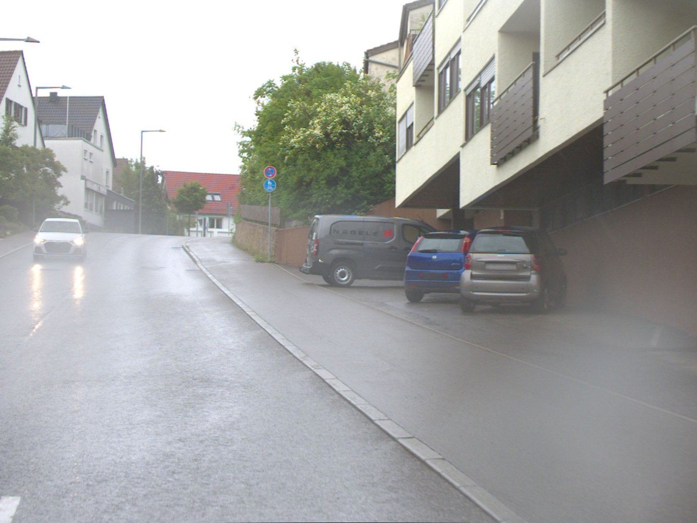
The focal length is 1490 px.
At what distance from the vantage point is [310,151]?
51.4m

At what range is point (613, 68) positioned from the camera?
2104cm

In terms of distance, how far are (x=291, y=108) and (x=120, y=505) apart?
4482 cm

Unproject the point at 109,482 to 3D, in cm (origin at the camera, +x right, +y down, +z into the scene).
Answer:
(-152, 139, 946)

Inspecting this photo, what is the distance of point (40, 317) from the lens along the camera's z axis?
25.9 m

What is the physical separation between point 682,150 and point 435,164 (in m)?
23.6

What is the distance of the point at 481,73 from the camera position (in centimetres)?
3294

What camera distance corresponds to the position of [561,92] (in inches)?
965

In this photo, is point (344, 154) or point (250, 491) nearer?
point (250, 491)

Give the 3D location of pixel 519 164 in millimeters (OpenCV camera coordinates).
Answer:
(3218, -1812, 28161)

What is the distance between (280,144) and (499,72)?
22175 mm

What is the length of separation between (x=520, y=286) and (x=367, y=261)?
11.4 m

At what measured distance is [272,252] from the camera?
55.6 meters

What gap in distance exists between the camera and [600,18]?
24.9 m

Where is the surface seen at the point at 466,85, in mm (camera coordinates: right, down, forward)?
(2826, -4192, 35843)

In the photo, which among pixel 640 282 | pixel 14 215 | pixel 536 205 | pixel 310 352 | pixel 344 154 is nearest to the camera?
pixel 310 352

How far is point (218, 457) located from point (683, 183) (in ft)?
36.8

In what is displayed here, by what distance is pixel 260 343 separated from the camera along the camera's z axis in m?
20.4

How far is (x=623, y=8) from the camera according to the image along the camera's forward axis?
20.5 meters

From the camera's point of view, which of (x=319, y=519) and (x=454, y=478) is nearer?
(x=319, y=519)

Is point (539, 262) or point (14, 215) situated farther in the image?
point (14, 215)

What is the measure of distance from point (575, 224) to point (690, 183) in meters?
11.3

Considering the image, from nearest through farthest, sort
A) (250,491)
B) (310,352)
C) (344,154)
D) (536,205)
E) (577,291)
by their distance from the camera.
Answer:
1. (250,491)
2. (310,352)
3. (577,291)
4. (536,205)
5. (344,154)
